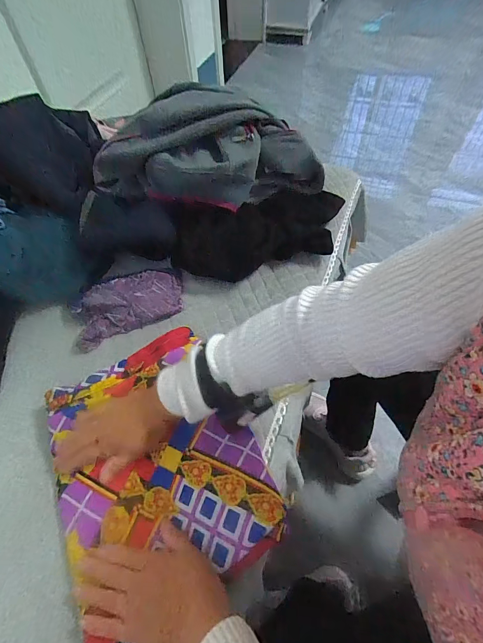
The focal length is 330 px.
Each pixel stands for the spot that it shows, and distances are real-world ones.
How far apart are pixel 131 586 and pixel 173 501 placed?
0.08m

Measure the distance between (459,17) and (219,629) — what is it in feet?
4.70

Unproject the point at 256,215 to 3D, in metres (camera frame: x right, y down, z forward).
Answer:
(0.026, -0.186, 0.572)

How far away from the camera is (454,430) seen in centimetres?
19.4

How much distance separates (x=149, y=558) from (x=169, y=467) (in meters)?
0.09

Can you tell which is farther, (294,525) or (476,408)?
(294,525)

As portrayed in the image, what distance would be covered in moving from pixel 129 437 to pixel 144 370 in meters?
0.09

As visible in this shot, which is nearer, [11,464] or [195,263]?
[11,464]

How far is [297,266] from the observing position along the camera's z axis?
1.883 feet

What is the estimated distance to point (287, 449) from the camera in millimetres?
444

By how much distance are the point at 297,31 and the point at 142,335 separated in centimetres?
215.3

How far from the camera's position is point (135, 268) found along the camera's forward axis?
0.56 metres

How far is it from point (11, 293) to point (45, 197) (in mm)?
209

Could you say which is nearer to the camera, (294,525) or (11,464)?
(11,464)

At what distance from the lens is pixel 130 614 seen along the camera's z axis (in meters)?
0.31

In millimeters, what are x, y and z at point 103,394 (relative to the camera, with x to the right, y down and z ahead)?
(-186, 98, 440)

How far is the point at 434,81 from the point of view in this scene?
100.5cm

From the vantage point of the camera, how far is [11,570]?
14.26 inches

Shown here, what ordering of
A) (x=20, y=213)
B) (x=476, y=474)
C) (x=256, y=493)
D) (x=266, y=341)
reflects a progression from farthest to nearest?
(x=20, y=213) → (x=256, y=493) → (x=266, y=341) → (x=476, y=474)

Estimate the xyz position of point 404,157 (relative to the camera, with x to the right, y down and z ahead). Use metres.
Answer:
(0.584, -0.588, 1.173)

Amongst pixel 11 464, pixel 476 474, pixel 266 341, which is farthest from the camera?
pixel 11 464

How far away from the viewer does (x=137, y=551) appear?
0.34 m

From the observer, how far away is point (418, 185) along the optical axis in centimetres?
128.6
